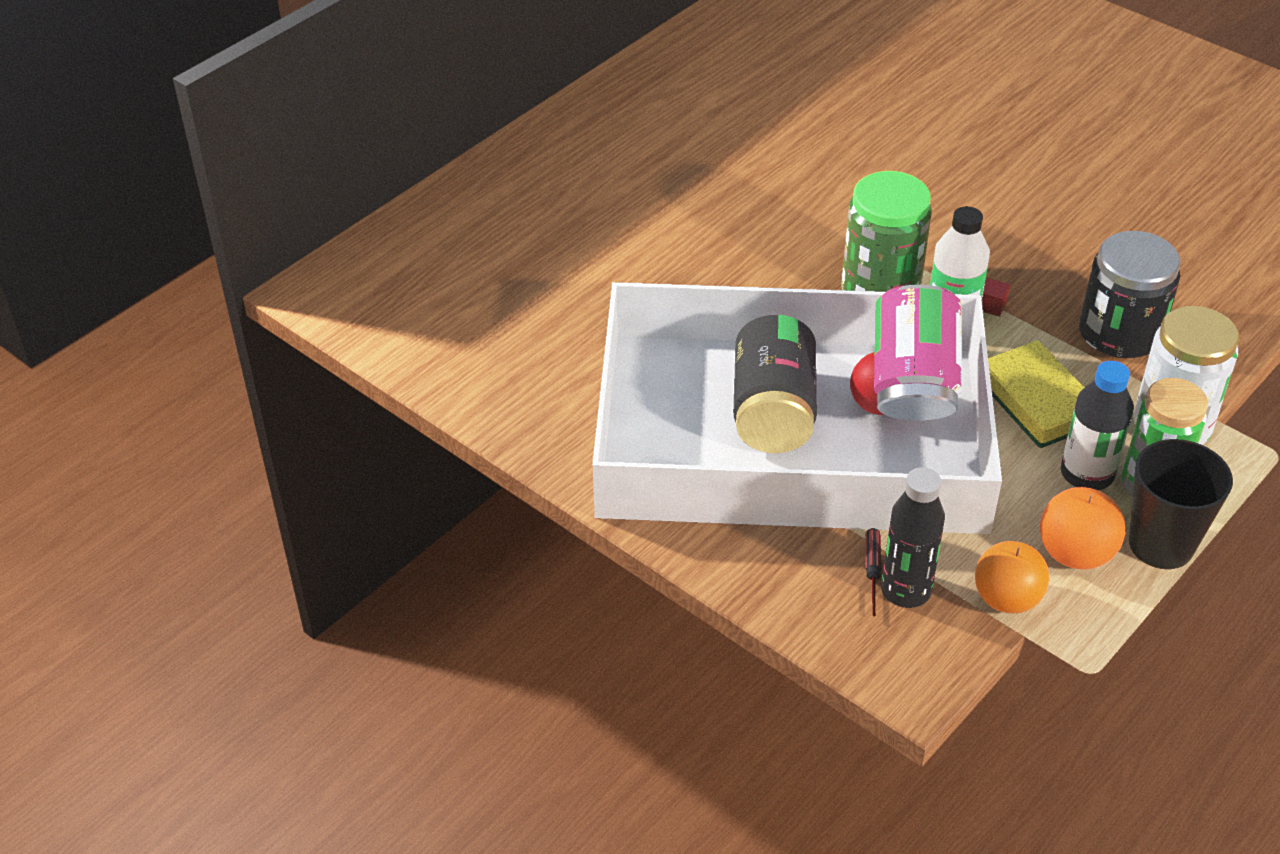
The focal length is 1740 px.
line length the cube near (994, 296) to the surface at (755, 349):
0.3 m.
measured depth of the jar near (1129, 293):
1.8 m.
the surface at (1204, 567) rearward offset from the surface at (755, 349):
0.7 m.
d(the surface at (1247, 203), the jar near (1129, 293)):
0.3 m.
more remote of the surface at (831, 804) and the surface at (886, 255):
The surface at (831, 804).
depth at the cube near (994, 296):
1.9 m.
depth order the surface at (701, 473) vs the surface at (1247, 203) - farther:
The surface at (1247, 203).
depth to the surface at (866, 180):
1.8 m.
